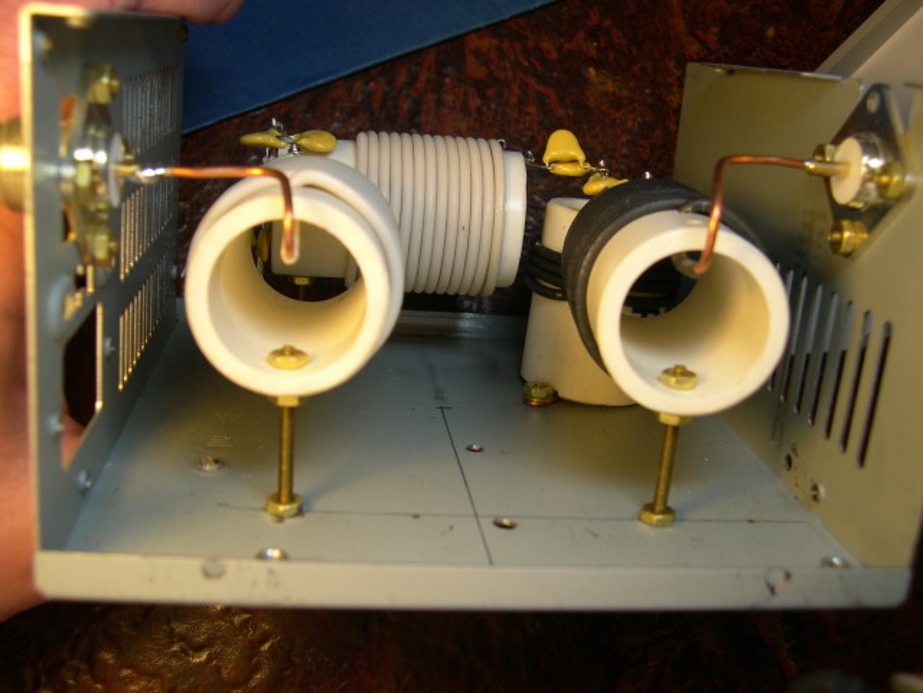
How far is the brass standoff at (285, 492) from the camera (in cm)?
18.2
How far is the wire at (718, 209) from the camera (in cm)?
18.2
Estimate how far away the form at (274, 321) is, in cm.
19.6
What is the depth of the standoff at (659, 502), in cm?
19.3
